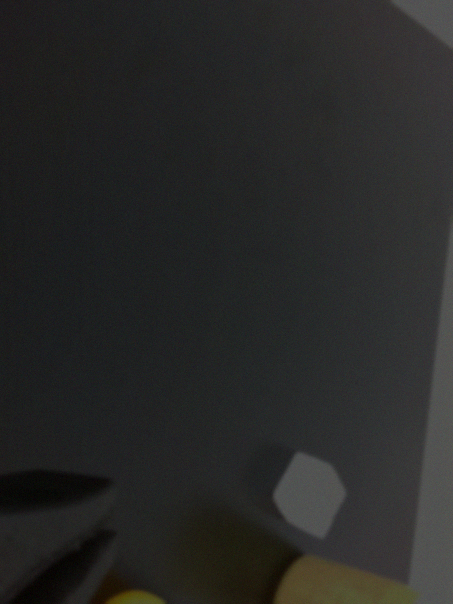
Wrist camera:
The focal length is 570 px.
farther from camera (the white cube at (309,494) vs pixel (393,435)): Pixel (393,435).
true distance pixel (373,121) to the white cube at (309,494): 10.1 inches.
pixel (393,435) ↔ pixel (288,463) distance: 7.0 inches.
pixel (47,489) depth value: 4.0 inches.
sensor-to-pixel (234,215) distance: 11.7 inches.
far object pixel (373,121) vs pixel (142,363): Pixel (373,121).
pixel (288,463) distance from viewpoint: 14.8 inches.
